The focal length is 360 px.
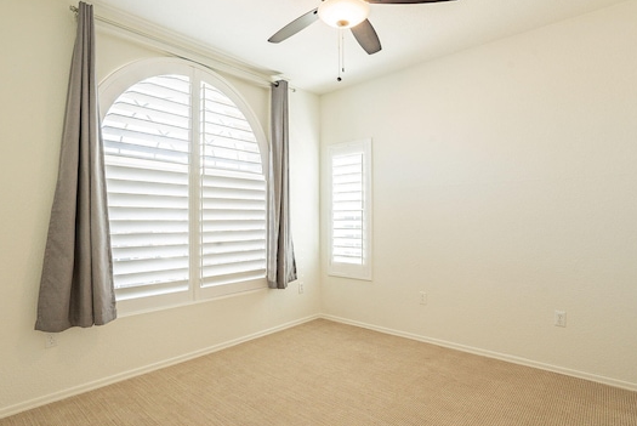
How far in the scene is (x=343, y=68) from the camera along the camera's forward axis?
12.6 feet

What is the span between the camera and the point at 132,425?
224 cm

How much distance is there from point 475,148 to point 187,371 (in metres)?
3.24

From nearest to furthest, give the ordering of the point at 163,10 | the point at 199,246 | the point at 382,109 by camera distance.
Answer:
the point at 163,10 → the point at 199,246 → the point at 382,109

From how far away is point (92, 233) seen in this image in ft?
8.51

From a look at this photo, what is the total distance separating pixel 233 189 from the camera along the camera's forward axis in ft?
12.1

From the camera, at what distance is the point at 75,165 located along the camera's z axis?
2.56m

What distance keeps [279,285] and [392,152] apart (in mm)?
1905

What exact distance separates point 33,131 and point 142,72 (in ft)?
3.12

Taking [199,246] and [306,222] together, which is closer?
[199,246]

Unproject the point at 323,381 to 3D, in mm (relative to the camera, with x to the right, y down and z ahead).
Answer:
(39, 1314, 2804)

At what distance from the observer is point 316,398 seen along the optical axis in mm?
2541

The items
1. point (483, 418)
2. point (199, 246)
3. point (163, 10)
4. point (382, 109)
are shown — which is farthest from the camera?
point (382, 109)

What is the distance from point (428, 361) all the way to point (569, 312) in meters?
1.20

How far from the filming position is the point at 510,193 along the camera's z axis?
3.19 metres

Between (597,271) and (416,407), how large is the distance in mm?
1754

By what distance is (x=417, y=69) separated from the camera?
3785 millimetres

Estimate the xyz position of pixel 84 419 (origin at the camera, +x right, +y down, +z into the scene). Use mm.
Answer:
(-1491, 1316, 2313)

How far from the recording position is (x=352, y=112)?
436 cm

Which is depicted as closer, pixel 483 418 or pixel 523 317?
pixel 483 418

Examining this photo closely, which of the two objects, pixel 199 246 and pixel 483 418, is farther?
pixel 199 246

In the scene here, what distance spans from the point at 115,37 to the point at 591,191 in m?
3.94

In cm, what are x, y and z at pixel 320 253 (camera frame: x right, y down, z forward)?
(3, 52, 465)
